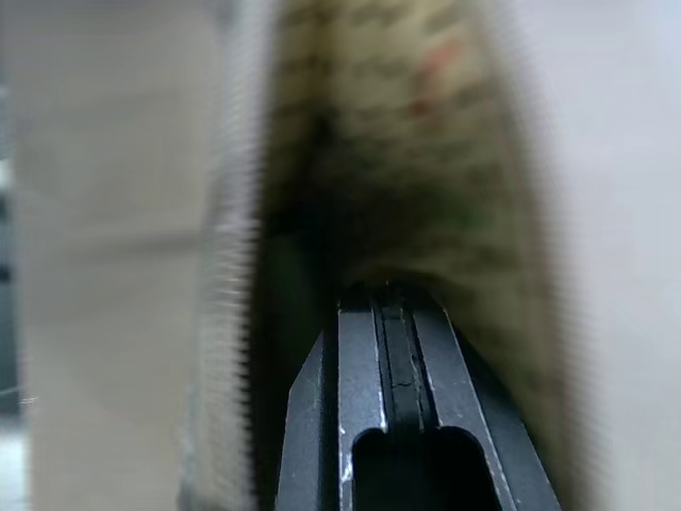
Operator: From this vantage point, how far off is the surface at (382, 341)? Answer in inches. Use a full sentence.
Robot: In this image, the depth of the surface at (382, 341) is roughly 2.7 in.
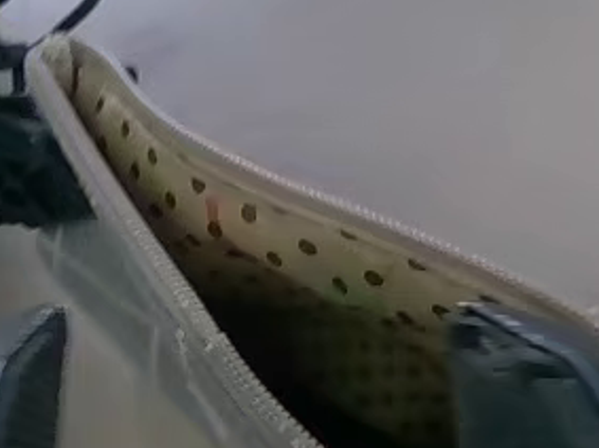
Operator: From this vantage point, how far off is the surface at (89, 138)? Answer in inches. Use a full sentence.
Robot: In this image, the depth of the surface at (89, 138) is roughly 7.5 in.
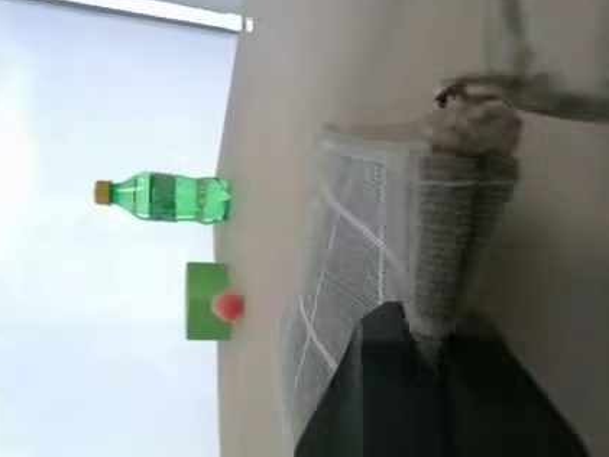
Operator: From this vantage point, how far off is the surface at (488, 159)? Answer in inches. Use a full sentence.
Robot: In this image, the depth of the surface at (488, 159) is roughly 2.5 in.
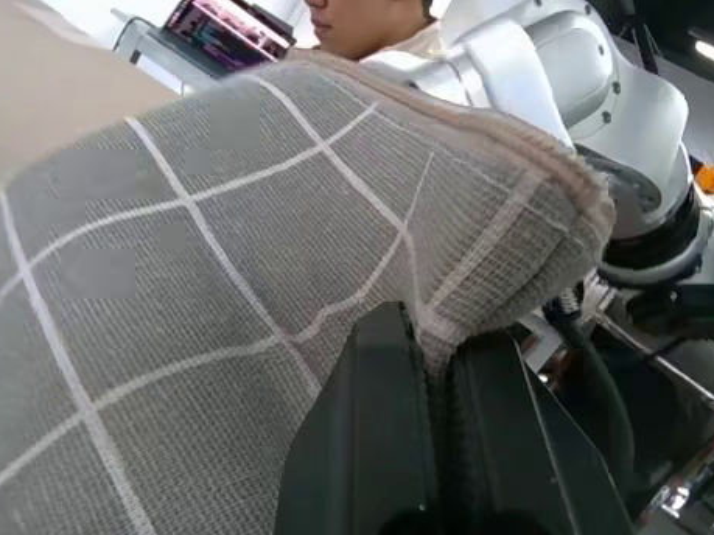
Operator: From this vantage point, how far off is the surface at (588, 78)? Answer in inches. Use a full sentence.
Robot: In this image, the depth of the surface at (588, 78) is roughly 8.6 in.
